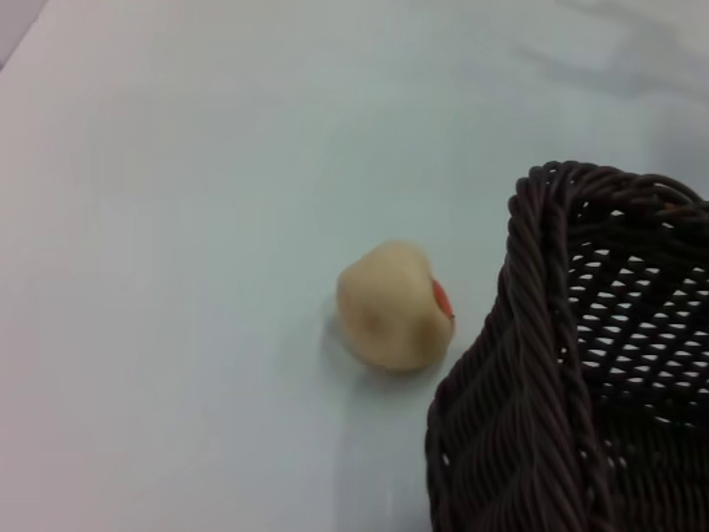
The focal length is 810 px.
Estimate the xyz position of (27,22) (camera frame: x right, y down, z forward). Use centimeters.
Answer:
(-22.4, -16.8, 57.1)

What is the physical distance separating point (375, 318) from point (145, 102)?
249mm

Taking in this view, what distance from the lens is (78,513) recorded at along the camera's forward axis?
350 millimetres

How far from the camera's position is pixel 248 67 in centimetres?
55.8

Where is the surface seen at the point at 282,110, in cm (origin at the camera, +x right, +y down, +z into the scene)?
(-4.7, -10.1, 52.8)

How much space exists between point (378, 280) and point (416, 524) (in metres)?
0.109

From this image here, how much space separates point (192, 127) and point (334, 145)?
0.091m

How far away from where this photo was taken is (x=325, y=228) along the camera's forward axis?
1.507 ft

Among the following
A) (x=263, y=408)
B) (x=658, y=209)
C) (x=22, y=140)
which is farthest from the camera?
(x=22, y=140)

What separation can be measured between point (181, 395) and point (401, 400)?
0.104 m

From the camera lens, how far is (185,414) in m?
0.381

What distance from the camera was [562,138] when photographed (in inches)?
20.17

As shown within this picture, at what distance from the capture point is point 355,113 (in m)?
0.527

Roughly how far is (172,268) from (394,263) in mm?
129

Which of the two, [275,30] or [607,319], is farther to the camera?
[275,30]

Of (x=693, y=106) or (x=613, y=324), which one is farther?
(x=693, y=106)

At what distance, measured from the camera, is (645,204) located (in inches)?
11.65

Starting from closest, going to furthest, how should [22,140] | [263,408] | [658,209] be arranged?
[658,209]
[263,408]
[22,140]

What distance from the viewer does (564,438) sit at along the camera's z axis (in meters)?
0.217

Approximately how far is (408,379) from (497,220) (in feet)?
0.402

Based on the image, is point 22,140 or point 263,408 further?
point 22,140

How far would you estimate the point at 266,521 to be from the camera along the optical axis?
0.347 m

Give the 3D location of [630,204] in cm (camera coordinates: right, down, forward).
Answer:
(10.0, -2.2, 29.4)
